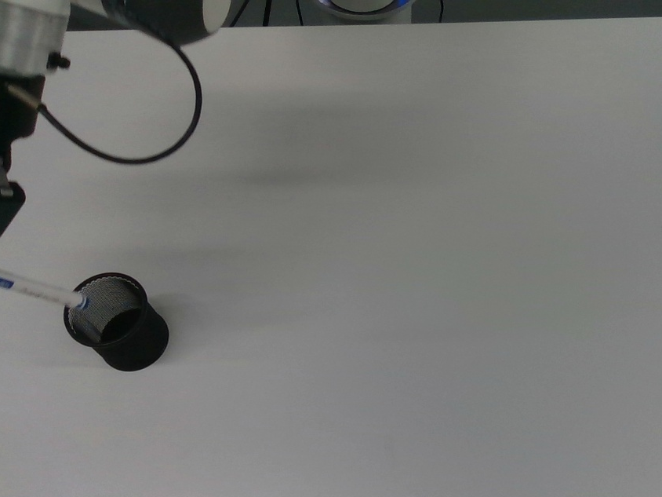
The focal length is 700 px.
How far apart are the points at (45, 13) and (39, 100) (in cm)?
7.3
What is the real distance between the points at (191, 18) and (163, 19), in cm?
2.2
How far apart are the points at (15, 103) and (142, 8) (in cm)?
12.5
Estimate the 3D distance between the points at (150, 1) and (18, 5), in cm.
9.9
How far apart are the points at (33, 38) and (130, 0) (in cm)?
8.8
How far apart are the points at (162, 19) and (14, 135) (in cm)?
14.7
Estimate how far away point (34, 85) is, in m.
0.535
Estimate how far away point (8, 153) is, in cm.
53.8
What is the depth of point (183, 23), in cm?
57.7
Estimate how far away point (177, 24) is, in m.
0.578
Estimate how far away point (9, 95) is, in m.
0.521
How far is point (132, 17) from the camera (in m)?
0.585
